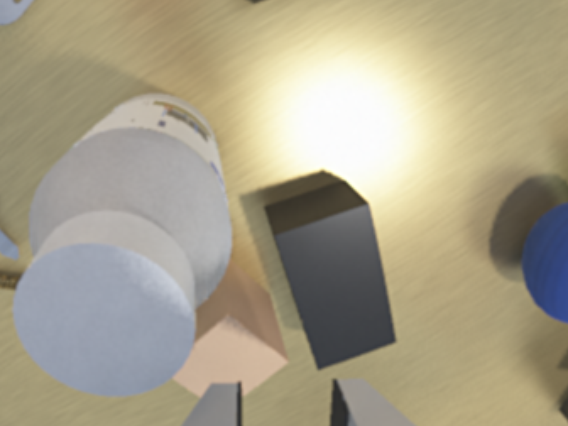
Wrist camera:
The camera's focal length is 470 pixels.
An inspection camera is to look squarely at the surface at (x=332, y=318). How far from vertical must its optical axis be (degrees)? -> 0
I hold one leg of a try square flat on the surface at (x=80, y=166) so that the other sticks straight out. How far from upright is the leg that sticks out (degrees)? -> 65
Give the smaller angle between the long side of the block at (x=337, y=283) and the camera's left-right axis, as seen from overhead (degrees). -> 74
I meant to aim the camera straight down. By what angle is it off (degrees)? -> 24
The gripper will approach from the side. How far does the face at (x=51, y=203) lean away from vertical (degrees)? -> 25
